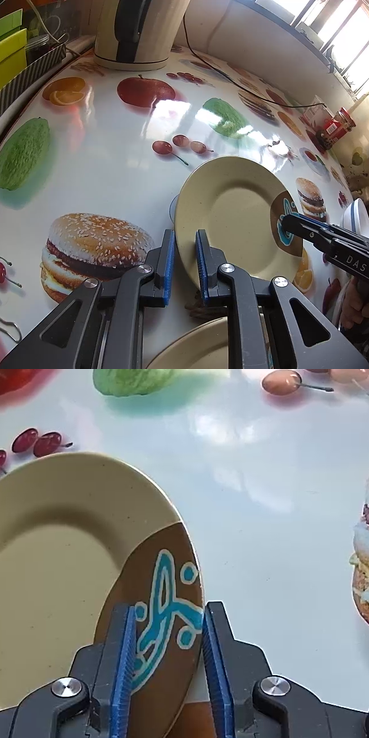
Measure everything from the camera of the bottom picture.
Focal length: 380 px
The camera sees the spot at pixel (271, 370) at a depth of 16.9 centimetres.
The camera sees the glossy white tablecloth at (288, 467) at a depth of 14.9 centimetres.
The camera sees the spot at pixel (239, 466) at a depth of 15.6 centimetres.
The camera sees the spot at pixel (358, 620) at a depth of 12.0 centimetres.
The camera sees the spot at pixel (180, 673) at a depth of 11.5 centimetres.
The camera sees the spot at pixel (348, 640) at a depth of 11.9 centimetres.
